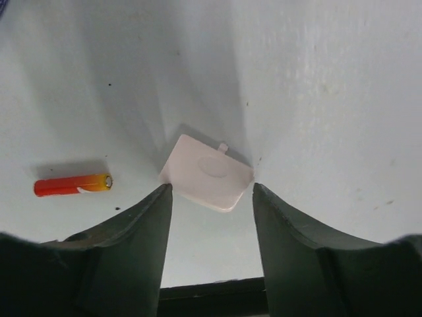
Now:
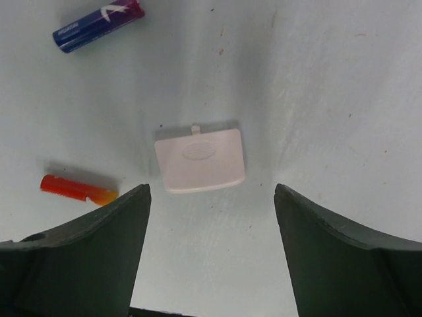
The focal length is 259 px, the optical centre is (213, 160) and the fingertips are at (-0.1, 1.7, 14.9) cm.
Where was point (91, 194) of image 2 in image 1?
[81, 183]
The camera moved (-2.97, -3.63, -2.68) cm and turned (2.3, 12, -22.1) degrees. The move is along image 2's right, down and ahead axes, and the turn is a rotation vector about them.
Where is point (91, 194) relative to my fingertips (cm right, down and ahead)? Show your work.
Match in image 1: (81, 183)
Lens distortion: small
Corrected for the turn = (81, 183) rotated by (-2.3, -12, 22.1) degrees = (4, 127)
Shift in x = 4 - 91 = -87 px
Pixels from centre = 4 - 213 = -209 px
Depth = (focal length * move right - pixels from centre * move ahead) / shift = (259 * (-2.97) - (-209) * (-2.68)) / (-87) = (-769.23 - 560.12) / (-87) = -1329.35 / (-87) = 15.3 cm
Right of the camera = (x - centre x) * depth / focal length = (91 - 213) * 15.3 / 259 = -7.2 cm
Down from the camera = (y - centre y) * depth / focal length = (194 - 160) * 15.3 / 259 = 2.0 cm
Offset = (right, down, depth) - fingertips = (-7.2, 2.0, 15.3) - (-0.1, 1.7, 14.9) = (-7.1, 0.3, 0.4) cm
Between the fingers? no
